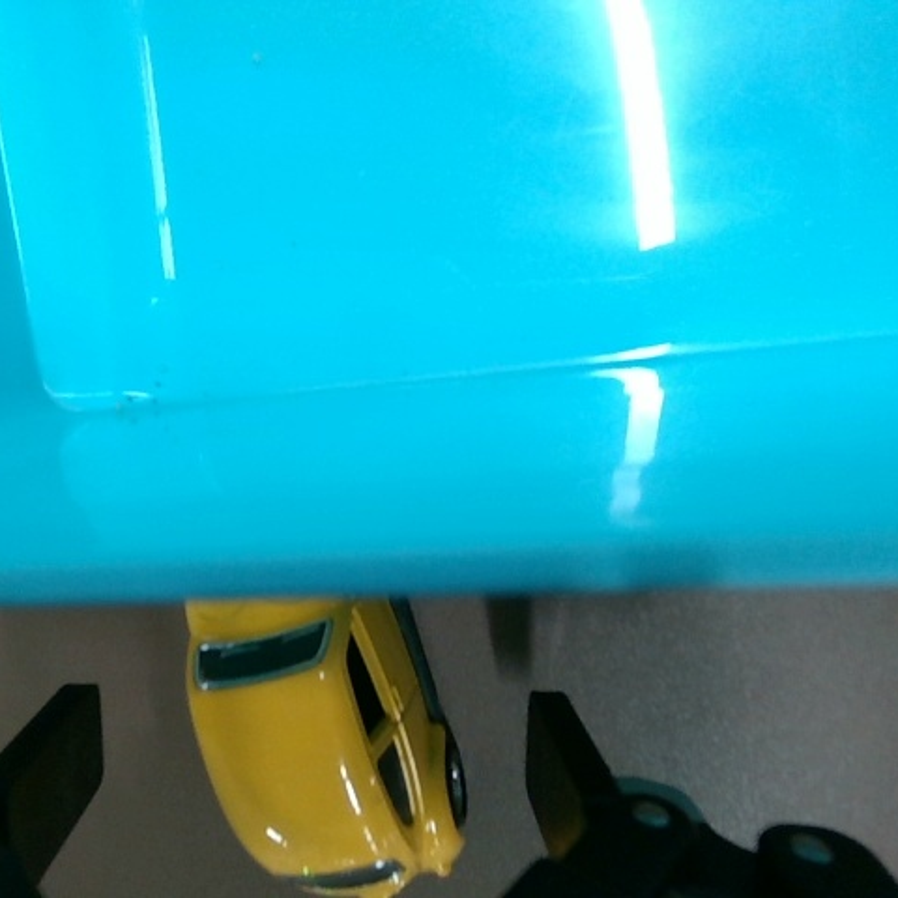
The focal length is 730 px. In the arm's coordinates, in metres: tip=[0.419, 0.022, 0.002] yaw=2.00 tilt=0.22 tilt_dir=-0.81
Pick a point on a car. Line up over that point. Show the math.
Car: pixel (328, 747)
Where the gripper would land: (315, 731)
Gap right in the picture ≈ 0.009 m
Gap up in the picture ≈ 0.010 m, after correcting for the viewing angle (in raw pixels, the point is below the landing spot)
Picture right, in the arm's axes = (cos(yaw), sin(yaw)) = (cos(2.00), sin(2.00)) = (-0.416, 0.909)
Picture up, in the arm's axes = (-sin(yaw), cos(yaw)) = (-0.909, -0.416)
Move = gap right × picture right + gap up × picture up = 0.009 × (-0.416, 0.909) + 0.010 × (-0.909, -0.416) = (-0.013, 0.004) m
Target = tip + move = (0.419, 0.022) + (-0.013, 0.004) = (0.406, 0.026) m
Length of the move = √((-0.013)² + 0.004²) = 0.014 m
Lined up already (within 0.02 m)? 0.014 < 0.02, so yes
